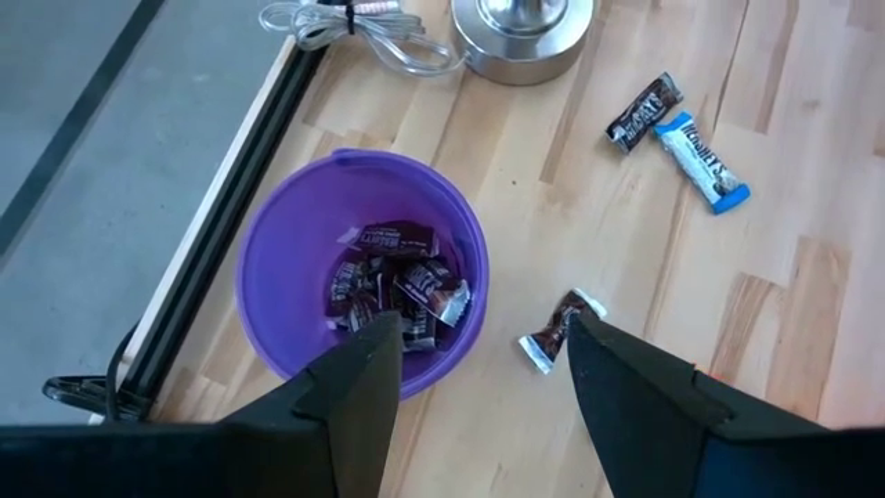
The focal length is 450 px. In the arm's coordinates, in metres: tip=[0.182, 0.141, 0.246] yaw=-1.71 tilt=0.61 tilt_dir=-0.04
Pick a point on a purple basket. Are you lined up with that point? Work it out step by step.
Purple basket: at (361, 277)
Where the gripper would land, going straight down: (482, 360)
Offset right in the picture: about -0.092 m
Offset up in the picture: about 0.062 m
Picture right, in the arm's axes = (cos(yaw), sin(yaw)) = (cos(-1.71), sin(-1.71)) = (-0.139, -0.990)
Picture up, in the arm's axes = (-sin(yaw), cos(yaw)) = (0.990, -0.139)
Move = offset right * picture right + offset up * picture up = -0.092 * (-0.139, -0.990) + 0.062 * (0.990, -0.139) = (0.074, 0.082) m
New position = tip + move = (0.182, 0.141) + (0.074, 0.082) = (0.256, 0.223) m
Distance to move = sqrt(0.074^2 + 0.082^2) = 0.110 m
Lined up (within 0.02 m)? 0.110 >= 0.02, so no
